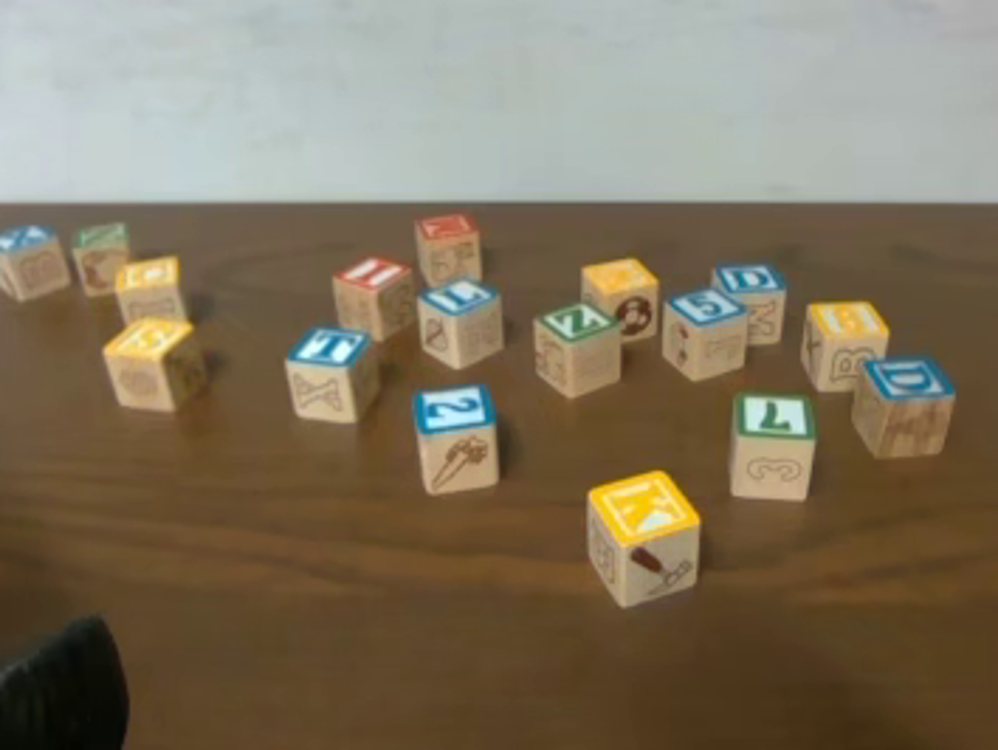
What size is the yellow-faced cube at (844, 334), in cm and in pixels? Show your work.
Real size ≈ 4.1 cm
Opposite edges: (844, 303), (844, 390)
Size in pixels = 390 - 303 = 87 px
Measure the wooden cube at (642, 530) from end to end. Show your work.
Real size ≈ 4.0 cm
Opposite edges: (627, 481), (662, 594)
Size in pixels = √((662 - 627)² + (594 - 481)²) = 118 px
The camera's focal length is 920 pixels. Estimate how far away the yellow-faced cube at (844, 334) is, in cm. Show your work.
Depth = focal length × real size / size in pixels = 920 × 4.1 / 87 = 43.4 cm
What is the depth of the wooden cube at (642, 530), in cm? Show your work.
Depth = focal length × real size / size in pixels = 920 × 4.0 / 118 = 31.2 cm
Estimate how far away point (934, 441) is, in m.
0.377
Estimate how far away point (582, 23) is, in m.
0.553
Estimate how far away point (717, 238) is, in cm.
56.1
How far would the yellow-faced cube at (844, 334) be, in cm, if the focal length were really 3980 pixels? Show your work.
Depth = focal length × real size / size in pixels = 3980 × 4.1 / 87 = 187.6 cm
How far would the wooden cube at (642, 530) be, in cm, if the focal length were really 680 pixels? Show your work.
Depth = focal length × real size / size in pixels = 680 × 4.0 / 118 = 23.1 cm
